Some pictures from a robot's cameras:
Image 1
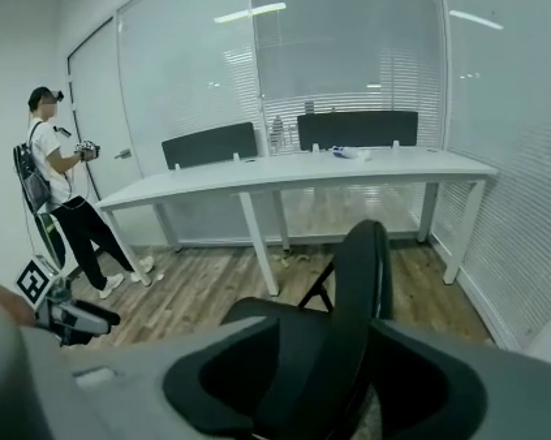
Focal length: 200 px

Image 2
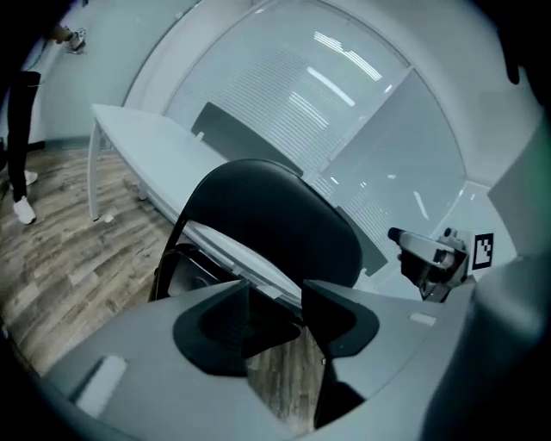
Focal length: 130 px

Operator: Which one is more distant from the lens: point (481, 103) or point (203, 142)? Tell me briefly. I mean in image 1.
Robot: Point (203, 142), it's more distant.
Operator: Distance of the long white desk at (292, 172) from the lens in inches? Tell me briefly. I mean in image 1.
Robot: About 33.8 in.
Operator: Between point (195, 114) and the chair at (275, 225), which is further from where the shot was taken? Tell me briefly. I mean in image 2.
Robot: Point (195, 114), by depth.
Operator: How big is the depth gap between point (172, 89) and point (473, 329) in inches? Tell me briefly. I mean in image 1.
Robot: Roughly 27.9 in farther from the camera.
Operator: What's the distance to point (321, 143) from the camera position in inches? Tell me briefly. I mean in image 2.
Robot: About 27.3 in from the camera.
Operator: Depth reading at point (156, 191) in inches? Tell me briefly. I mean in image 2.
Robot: Roughly 10.1 in from the viewpoint.
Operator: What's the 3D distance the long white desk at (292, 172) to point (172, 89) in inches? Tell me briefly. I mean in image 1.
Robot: Around 49.4 in.
